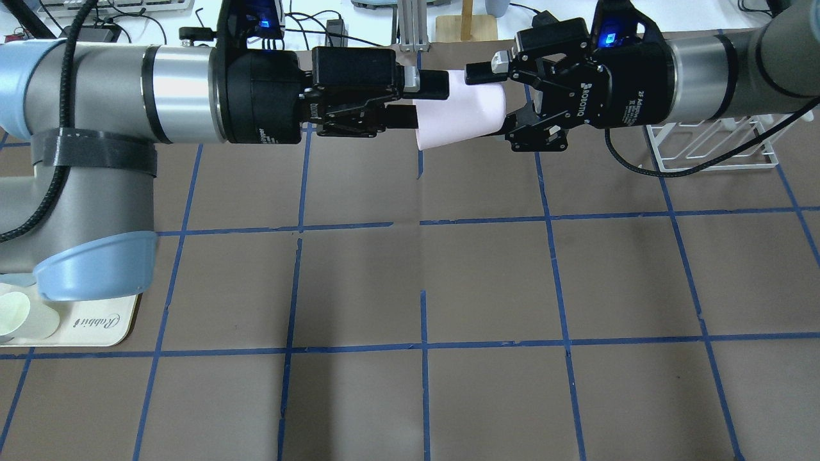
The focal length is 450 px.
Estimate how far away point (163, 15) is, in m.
1.295
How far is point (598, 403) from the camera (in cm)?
73.3
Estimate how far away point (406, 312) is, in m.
0.810
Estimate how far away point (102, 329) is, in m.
0.830
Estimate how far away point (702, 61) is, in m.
0.381
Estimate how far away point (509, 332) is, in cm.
78.7
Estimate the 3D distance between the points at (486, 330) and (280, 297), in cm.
38.4
